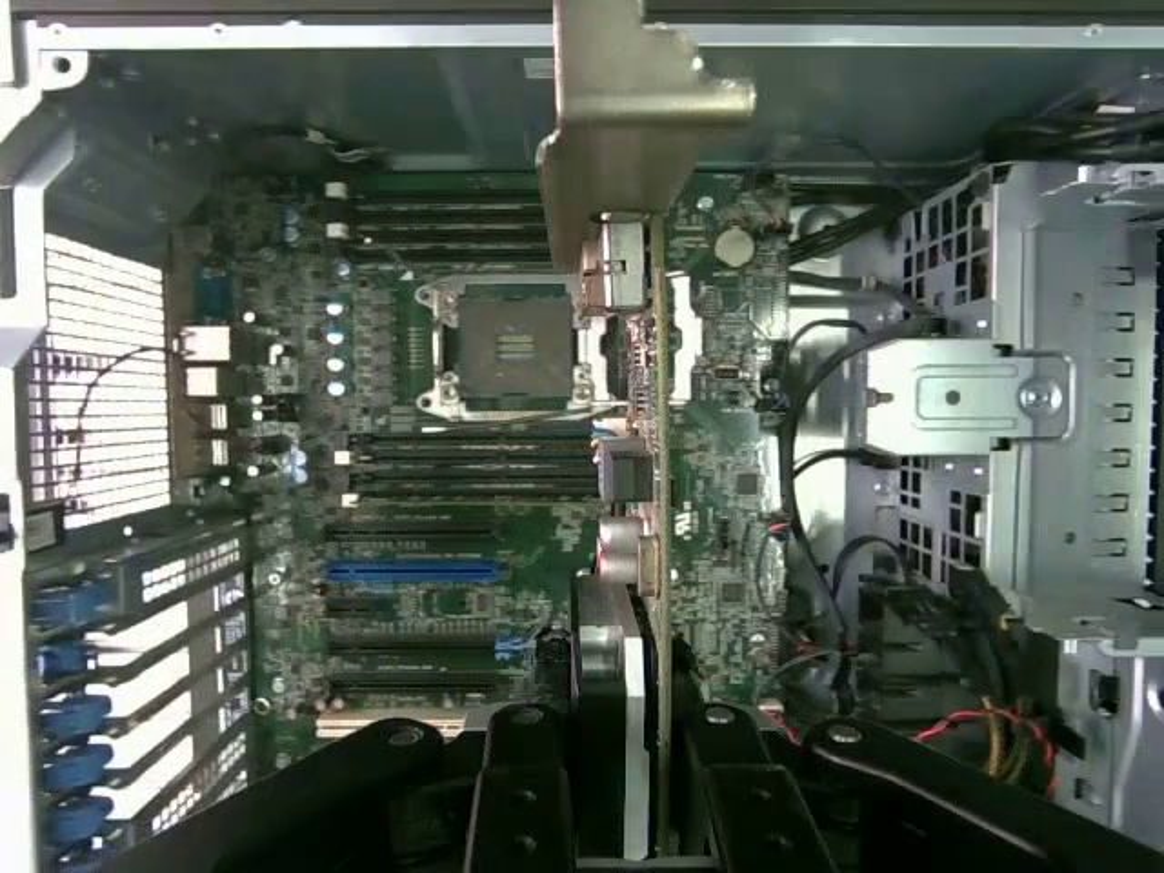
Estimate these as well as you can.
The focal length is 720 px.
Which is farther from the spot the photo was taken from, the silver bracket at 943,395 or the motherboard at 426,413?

motherboard

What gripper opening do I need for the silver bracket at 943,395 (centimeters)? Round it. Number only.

5

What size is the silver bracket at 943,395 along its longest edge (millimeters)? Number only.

87

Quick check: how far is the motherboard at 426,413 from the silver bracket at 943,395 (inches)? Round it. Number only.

10

